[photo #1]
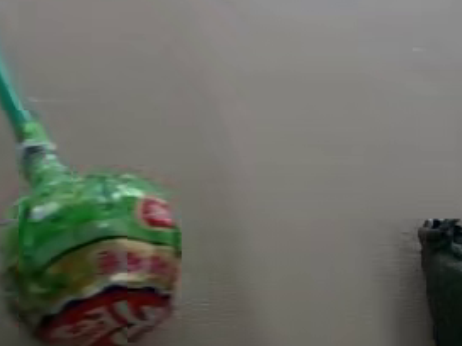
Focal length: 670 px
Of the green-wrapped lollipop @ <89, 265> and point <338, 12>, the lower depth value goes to the green-wrapped lollipop @ <89, 265>.
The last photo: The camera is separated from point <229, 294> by 4 in.
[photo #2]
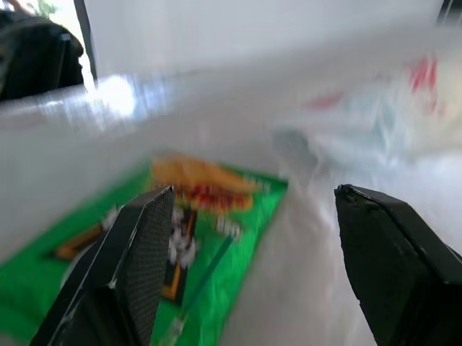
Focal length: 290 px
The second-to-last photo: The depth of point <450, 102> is 5 in.
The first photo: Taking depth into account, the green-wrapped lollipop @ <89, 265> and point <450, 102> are 3 in apart.
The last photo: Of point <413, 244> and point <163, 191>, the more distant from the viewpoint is point <163, 191>.
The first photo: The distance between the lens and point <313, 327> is 4 in.
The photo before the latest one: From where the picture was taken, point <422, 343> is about 4 in away.
